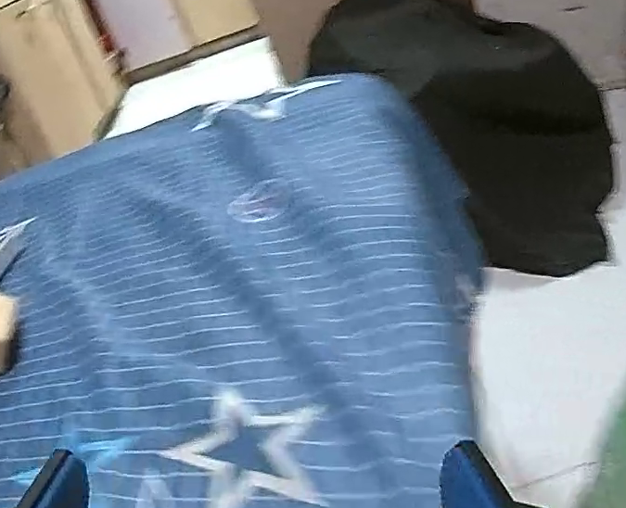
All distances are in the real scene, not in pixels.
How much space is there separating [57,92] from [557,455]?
2.02 metres

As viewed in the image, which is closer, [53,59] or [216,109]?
[216,109]

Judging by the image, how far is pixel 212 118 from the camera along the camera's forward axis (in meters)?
0.53

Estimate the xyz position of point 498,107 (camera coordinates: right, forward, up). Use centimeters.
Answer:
(38.8, 112.0, 31.1)

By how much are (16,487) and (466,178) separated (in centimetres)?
97.7

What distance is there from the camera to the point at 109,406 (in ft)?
0.87

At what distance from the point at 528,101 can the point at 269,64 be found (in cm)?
163.5

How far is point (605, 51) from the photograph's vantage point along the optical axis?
4.827 ft

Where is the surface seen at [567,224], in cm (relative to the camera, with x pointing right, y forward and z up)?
(49.5, 103.2, 6.6)

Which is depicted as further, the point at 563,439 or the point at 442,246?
the point at 563,439

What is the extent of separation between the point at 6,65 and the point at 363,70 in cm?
115.2

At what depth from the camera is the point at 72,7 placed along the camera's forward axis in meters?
2.33

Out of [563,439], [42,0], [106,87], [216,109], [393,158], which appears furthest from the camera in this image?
[106,87]

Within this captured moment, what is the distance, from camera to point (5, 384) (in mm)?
305

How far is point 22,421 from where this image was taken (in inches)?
10.82

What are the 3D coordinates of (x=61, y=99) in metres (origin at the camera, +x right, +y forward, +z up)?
(-0.953, 1.991, 0.618)

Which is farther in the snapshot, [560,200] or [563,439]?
[560,200]

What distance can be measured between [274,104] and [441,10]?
3.319ft

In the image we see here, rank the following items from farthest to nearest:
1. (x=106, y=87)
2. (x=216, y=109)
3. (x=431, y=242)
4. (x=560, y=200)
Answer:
1. (x=106, y=87)
2. (x=560, y=200)
3. (x=216, y=109)
4. (x=431, y=242)

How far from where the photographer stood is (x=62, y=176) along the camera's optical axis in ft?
1.84

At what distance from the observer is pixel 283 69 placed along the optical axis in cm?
172.4

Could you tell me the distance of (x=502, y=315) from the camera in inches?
37.34

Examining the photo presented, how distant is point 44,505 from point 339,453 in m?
0.14
